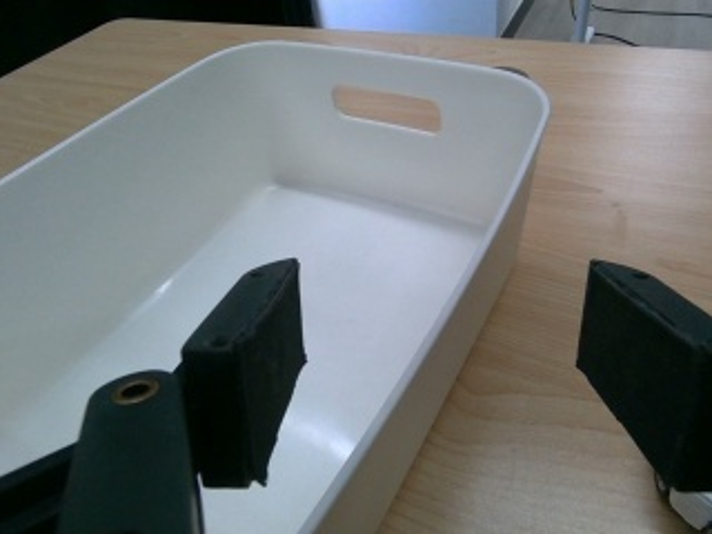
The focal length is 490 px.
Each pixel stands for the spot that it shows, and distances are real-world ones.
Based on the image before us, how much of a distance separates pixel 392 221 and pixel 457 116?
7.7 centimetres

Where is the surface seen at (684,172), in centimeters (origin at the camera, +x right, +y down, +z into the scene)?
(21.0, -6.1, 29.0)

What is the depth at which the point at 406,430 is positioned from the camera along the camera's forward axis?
157mm

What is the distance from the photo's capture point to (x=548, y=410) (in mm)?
203

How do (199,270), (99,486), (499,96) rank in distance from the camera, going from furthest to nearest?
(199,270)
(499,96)
(99,486)

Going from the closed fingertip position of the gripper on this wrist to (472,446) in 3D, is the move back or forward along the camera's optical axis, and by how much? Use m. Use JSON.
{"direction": "forward", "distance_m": 0.088}

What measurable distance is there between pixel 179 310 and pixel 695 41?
2073 millimetres

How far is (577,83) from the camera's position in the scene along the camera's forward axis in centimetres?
38.5

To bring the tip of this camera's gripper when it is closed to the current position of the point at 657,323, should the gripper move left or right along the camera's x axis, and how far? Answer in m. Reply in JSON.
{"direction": "right", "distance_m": 0.028}

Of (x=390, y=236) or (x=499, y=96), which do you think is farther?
(x=390, y=236)

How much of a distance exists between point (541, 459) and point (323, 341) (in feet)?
0.38

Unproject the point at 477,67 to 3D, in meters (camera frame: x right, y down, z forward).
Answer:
(0.060, -0.098, 0.233)

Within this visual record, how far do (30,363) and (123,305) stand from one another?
0.05 metres

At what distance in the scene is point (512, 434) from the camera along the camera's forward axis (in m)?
0.20

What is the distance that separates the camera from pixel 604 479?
7.08 inches

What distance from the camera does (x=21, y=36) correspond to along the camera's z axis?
125.3 centimetres

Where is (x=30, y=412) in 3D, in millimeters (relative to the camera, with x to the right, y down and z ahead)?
(-156, 70, 247)

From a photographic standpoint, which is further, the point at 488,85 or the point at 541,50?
the point at 541,50

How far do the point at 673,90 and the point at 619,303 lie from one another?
370mm

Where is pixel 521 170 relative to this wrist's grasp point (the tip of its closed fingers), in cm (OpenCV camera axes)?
(4.6, -4.4, 7.3)

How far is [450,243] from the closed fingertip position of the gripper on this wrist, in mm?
176

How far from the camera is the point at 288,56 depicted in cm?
29.4

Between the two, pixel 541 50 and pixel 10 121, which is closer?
pixel 541 50

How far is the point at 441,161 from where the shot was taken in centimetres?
27.7

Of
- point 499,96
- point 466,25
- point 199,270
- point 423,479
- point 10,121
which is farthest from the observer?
point 466,25

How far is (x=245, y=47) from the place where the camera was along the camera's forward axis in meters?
0.30

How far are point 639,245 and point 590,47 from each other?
10.23 inches
